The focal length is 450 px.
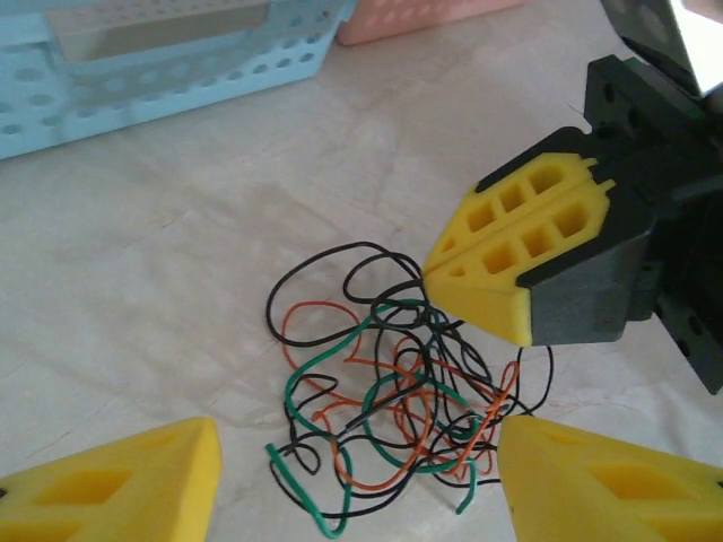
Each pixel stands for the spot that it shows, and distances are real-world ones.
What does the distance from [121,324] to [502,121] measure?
0.904 ft

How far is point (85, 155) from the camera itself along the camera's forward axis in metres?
0.217

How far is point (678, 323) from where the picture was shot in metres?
0.146

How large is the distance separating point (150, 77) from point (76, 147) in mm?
57

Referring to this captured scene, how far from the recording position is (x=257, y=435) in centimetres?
20.6

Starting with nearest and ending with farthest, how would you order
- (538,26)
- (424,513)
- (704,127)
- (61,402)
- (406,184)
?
(704,127)
(61,402)
(424,513)
(406,184)
(538,26)

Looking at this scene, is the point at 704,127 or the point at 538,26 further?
the point at 538,26

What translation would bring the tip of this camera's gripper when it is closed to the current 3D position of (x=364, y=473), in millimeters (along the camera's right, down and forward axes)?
(4, 63, 123)

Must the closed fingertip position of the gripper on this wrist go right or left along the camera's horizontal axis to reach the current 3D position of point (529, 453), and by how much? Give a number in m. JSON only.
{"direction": "right", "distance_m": 0.030}

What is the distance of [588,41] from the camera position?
14.93 inches

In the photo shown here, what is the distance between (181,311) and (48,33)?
11.9cm

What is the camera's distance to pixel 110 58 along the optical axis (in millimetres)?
170

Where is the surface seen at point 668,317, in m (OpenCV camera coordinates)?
(0.108, 0.016, 0.151)

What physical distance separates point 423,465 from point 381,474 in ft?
0.070

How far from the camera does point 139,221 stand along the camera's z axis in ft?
0.710

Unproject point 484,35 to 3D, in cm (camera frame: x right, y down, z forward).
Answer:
(9.9, -18.2, 33.8)

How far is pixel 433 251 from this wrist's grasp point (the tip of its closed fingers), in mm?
82

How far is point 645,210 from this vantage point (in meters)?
0.118

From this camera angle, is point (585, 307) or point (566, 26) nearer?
point (585, 307)

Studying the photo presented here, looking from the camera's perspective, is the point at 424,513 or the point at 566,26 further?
the point at 566,26

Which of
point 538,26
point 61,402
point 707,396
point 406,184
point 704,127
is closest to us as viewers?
point 704,127

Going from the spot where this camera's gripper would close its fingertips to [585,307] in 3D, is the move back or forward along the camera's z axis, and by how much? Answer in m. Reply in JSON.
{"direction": "forward", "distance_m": 0.044}

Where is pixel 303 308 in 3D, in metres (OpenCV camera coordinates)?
(-0.027, 0.019, 0.230)

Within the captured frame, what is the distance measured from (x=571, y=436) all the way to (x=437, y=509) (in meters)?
0.170

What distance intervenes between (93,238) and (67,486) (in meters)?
0.168

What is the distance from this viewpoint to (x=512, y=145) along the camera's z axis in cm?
31.3

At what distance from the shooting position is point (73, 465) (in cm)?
6.9
